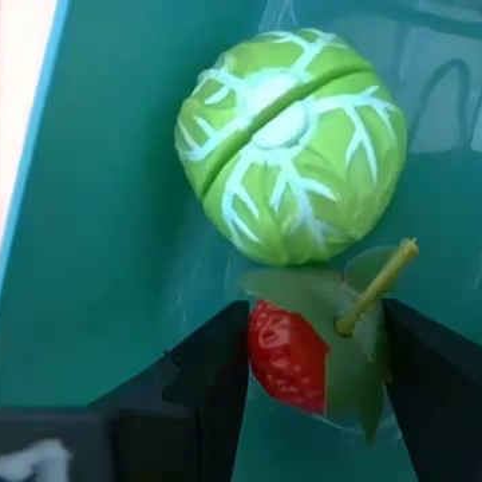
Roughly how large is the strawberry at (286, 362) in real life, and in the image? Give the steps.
Actual span ~ 1.8 cm
Endpoints: (284, 401), (290, 312)
Span in pixels = sqrt((290 - 284)**2 + (401 - 312)**2) = 89 px
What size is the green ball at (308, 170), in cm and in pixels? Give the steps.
Actual span ~ 4.6 cm
Endpoints: (232, 48), (352, 241)
Span in pixels = sqrt((352 - 232)**2 + (241 - 48)**2) = 227 px
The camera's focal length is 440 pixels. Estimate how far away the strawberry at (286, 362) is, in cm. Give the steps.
Depth = focal length * actual span / span in pixels = 440 * 1.8 / 89 = 8.9 cm
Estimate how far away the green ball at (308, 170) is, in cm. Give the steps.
Depth = focal length * actual span / span in pixels = 440 * 4.6 / 227 = 8.9 cm
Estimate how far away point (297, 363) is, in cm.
8.1
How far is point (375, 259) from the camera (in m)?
0.096
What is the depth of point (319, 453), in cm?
13.0
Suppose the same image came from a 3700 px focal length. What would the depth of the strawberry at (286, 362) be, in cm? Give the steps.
Depth = focal length * actual span / span in pixels = 3700 * 1.8 / 89 = 74.8 cm
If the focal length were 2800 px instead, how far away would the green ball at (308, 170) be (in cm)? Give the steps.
Depth = focal length * actual span / span in pixels = 2800 * 4.6 / 227 = 56.7 cm
